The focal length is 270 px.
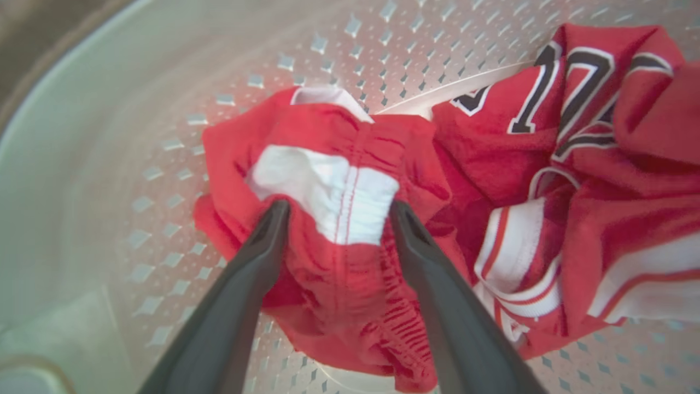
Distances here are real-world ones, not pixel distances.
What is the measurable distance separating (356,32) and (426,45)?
0.140 ft

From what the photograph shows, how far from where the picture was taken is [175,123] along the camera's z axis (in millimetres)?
94

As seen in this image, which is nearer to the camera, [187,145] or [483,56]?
[187,145]

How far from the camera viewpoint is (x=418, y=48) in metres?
0.13

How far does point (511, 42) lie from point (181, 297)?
0.21 m

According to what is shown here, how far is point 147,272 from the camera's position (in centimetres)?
10.6

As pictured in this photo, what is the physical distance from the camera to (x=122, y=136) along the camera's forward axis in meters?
0.08

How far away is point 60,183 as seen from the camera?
0.231ft

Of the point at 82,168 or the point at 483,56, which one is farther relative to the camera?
the point at 483,56

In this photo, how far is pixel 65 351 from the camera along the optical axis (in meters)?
0.07

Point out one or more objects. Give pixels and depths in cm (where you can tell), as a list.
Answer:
- basket (110,137): 7.7 cm
- white panel (327,191)

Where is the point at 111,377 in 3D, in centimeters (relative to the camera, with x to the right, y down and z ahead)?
(-8.0, 6.4, 8.4)

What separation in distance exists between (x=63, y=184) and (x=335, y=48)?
99 mm

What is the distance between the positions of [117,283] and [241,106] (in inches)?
3.17

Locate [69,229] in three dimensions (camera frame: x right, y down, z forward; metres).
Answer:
(-0.085, 0.012, 0.076)

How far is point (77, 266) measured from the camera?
0.08 metres

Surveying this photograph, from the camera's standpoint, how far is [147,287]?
105 millimetres
